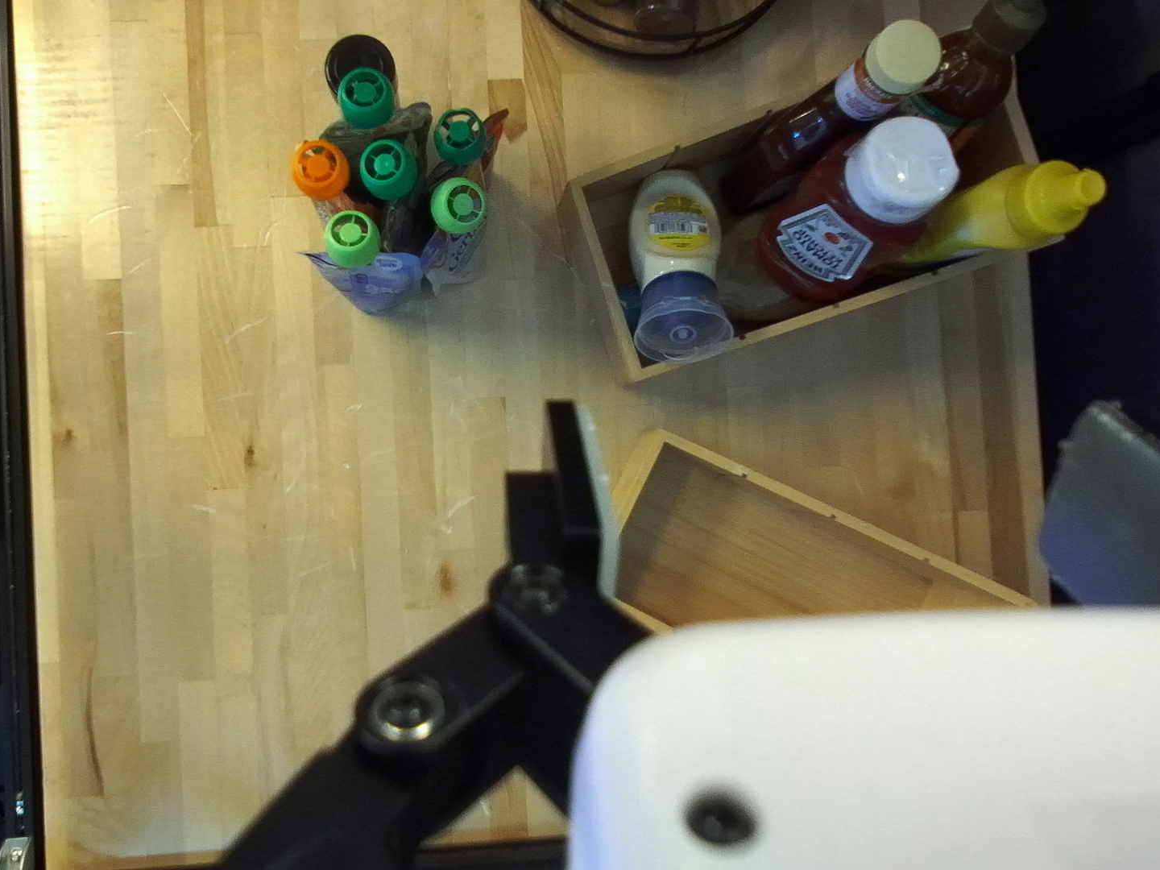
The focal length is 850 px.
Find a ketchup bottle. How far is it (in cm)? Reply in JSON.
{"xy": [846, 225], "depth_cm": 49.5}
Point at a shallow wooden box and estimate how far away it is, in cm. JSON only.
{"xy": [743, 551], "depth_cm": 63.4}
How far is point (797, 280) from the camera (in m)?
0.571
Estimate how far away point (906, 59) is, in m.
0.438
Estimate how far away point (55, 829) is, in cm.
61.9
